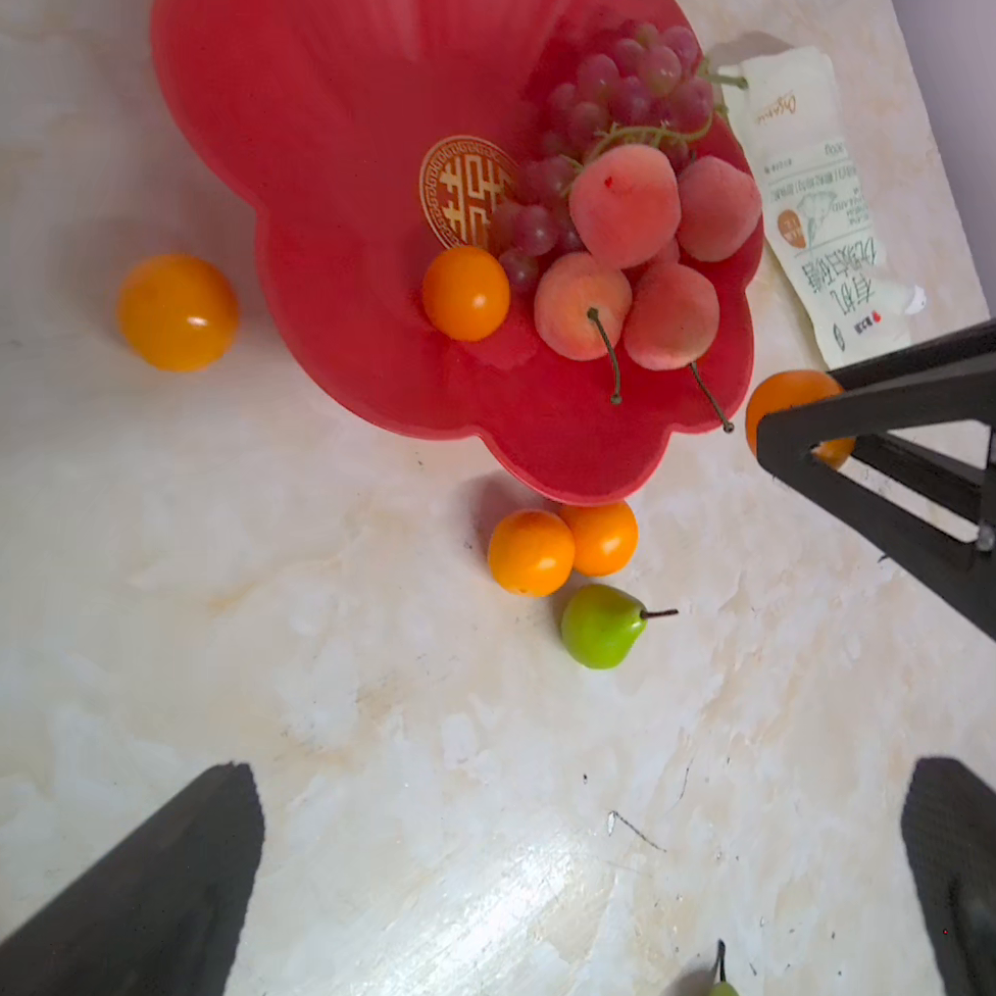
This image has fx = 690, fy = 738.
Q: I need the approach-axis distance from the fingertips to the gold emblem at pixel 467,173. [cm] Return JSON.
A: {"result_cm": 24.9}
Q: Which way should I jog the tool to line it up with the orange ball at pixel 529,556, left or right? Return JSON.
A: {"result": "left"}
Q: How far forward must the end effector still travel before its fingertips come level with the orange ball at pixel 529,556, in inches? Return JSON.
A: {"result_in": 5.5}
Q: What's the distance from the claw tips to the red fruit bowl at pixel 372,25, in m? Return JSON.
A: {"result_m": 0.279}
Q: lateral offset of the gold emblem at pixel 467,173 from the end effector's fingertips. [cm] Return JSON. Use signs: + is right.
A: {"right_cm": -4.3}
